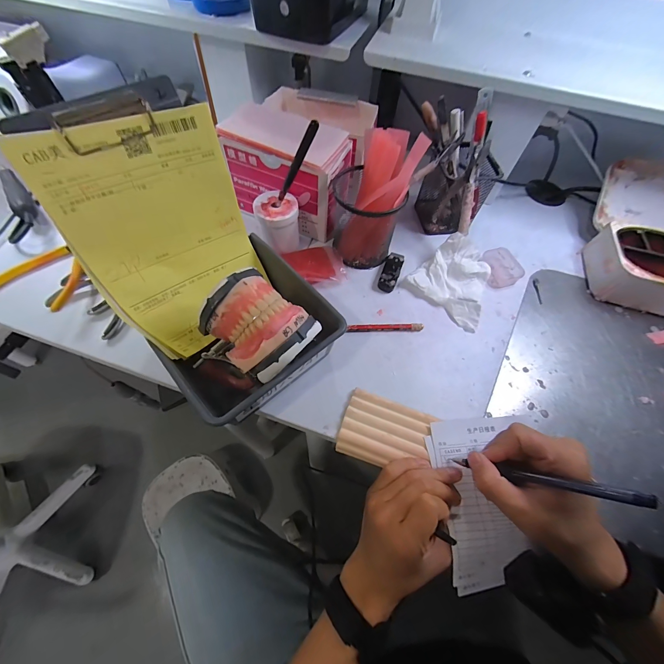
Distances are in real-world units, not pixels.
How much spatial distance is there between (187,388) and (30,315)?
27.5cm

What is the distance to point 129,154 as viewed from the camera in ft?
0.813

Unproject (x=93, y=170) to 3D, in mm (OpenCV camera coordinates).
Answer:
(-191, -129, 238)

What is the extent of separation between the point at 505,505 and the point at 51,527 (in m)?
1.288

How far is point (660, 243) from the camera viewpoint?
406mm

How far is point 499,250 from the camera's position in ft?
1.394

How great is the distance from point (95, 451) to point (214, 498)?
83.5 cm

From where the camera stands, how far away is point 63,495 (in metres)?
0.925

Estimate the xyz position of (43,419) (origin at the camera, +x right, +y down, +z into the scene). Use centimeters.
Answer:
(-103.9, 31.7, 107.0)

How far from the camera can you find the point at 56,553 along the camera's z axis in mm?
864

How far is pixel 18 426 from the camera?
3.471 feet

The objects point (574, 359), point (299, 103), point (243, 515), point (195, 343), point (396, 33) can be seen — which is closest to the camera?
point (195, 343)

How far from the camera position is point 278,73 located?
0.482 m

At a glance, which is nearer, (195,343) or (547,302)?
(195,343)

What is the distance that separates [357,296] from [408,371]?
11.8 cm

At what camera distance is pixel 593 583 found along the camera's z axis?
22.7 centimetres

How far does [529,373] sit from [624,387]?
113mm

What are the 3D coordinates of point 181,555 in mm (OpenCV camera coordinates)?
(-225, 335, 445)

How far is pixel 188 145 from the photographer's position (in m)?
0.269

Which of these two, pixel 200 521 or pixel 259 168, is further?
pixel 200 521

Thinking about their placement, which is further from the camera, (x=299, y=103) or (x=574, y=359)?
(x=299, y=103)

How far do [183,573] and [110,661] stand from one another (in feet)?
3.161

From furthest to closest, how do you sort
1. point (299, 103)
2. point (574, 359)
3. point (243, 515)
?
point (243, 515) → point (299, 103) → point (574, 359)
